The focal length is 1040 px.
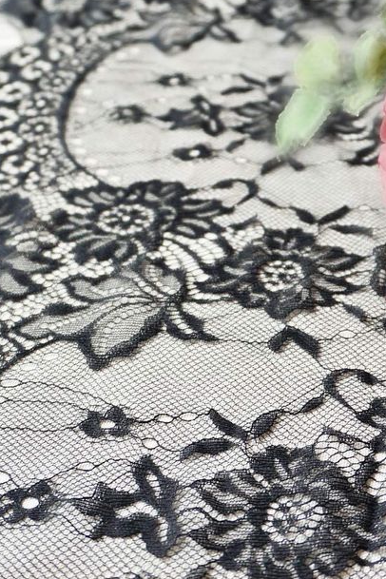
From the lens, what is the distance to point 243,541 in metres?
0.42

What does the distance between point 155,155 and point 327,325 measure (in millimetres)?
174

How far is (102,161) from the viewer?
616mm

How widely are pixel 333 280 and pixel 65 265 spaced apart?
0.46 feet

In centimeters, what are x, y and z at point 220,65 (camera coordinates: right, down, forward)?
(2, -15, 70)

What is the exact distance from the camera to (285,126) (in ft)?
1.35

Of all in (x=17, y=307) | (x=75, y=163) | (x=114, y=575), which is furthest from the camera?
(x=75, y=163)

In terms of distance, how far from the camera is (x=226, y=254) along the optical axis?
1.80ft

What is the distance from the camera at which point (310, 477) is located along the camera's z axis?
17.4 inches

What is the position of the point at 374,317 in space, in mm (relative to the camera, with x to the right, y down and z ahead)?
(89, 14, 510)

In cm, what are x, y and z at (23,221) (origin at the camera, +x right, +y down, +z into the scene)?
(-9, -4, 57)

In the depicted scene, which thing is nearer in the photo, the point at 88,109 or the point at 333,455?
the point at 333,455

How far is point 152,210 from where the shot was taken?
579 mm

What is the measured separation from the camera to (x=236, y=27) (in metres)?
0.74

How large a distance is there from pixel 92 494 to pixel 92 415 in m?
0.04

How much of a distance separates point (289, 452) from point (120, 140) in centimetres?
26

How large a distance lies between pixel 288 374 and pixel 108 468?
95 millimetres

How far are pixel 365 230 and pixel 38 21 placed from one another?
0.33 m

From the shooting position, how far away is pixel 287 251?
55cm

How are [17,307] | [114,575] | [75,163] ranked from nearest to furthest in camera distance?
[114,575], [17,307], [75,163]

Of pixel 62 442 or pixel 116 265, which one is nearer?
pixel 62 442

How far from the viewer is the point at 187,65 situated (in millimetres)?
702

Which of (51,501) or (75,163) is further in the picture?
(75,163)
